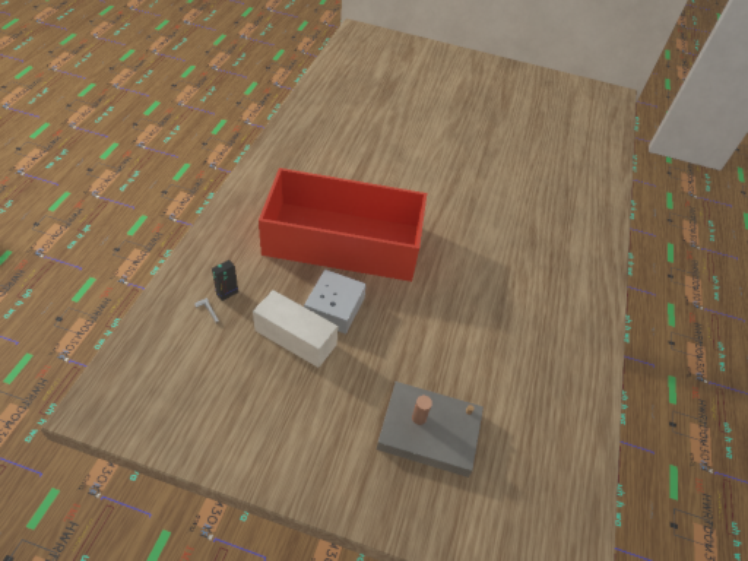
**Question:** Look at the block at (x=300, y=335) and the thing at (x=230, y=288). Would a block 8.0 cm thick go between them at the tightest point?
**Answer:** no

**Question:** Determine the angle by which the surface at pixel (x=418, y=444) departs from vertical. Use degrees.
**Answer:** 89 degrees

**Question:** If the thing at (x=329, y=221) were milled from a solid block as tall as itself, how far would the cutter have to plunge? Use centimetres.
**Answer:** 6.4 cm

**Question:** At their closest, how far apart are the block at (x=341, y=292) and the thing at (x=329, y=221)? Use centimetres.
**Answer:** 3.0 cm

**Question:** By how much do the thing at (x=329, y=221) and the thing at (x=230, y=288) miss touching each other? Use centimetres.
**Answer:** 6.5 cm

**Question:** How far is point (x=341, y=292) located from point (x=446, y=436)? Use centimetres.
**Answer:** 22.4 cm

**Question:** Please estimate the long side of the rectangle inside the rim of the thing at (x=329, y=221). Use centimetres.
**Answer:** 20.5 cm

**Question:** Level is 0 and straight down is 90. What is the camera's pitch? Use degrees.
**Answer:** 50 degrees

